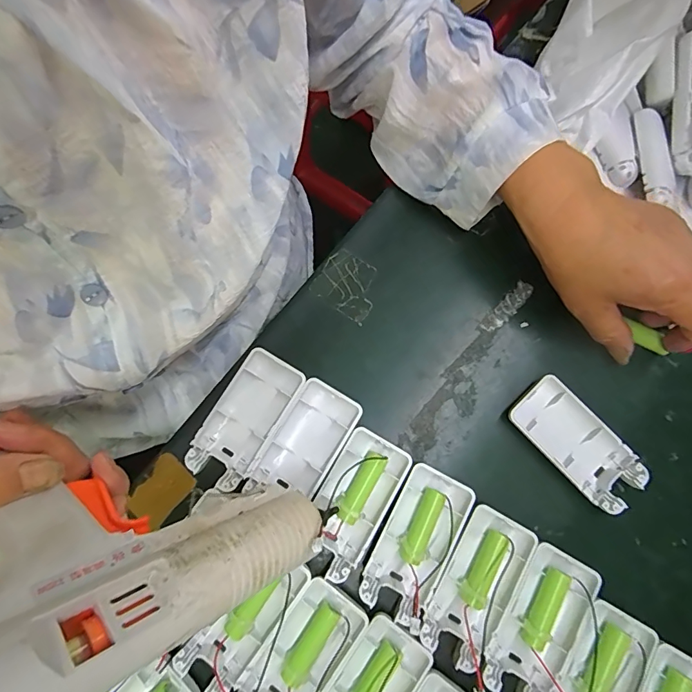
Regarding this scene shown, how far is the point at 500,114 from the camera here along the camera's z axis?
0.28 meters

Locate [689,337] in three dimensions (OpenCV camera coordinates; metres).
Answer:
(0.224, -0.006, 0.280)

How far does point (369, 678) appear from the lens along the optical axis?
0.27 metres

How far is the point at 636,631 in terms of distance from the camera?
27.4 cm

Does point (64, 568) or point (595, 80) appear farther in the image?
point (595, 80)

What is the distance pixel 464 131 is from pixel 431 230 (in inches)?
3.08

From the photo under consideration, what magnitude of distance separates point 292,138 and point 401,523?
25.3cm

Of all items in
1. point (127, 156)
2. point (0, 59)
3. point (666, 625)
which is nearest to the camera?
point (0, 59)

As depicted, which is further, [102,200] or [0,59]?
[102,200]

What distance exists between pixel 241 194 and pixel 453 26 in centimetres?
18.5

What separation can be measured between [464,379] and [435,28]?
0.24 m

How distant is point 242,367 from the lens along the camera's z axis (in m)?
0.31

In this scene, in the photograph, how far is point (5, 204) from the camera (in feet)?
0.56

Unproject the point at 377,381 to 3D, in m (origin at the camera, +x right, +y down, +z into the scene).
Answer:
(0.024, 0.027, 0.319)

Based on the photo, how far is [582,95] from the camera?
0.31 m

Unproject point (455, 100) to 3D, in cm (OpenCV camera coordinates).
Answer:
(7.3, -16.3, 28.7)

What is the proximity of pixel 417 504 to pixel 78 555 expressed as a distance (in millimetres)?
202

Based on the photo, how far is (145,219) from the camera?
0.21m

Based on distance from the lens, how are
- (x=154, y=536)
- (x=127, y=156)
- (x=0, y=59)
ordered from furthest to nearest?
(x=154, y=536), (x=127, y=156), (x=0, y=59)

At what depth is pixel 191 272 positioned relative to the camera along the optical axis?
244 mm

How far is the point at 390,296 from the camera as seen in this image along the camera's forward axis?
33.2cm

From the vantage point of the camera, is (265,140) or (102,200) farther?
(265,140)

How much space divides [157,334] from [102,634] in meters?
0.14
